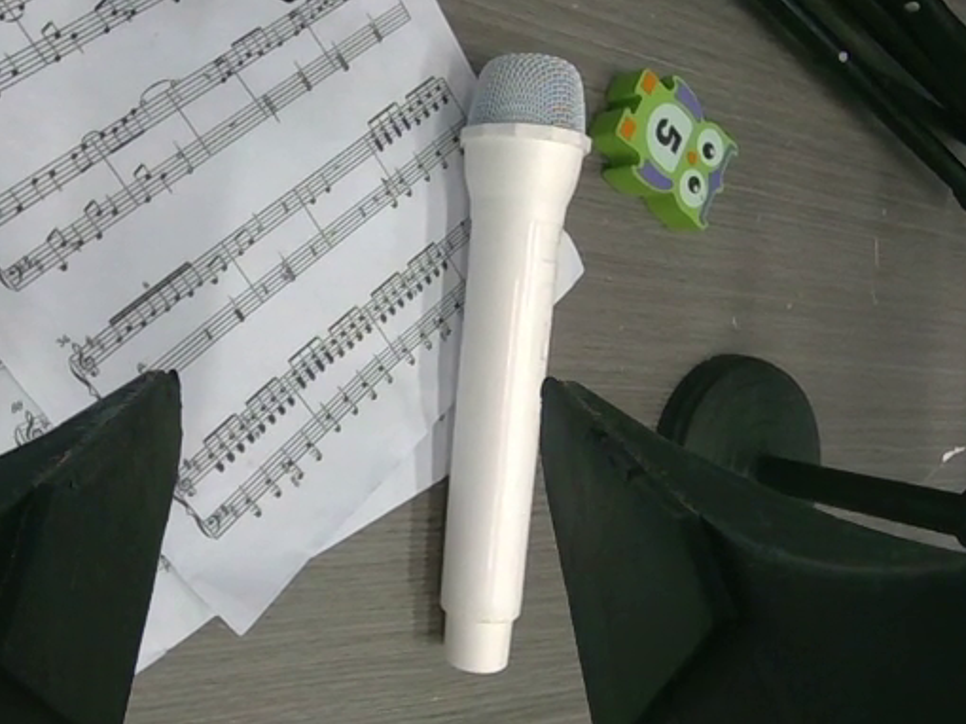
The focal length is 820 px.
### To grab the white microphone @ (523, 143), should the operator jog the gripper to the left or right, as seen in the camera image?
right

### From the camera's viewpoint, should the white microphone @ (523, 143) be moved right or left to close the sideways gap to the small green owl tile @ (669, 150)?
right

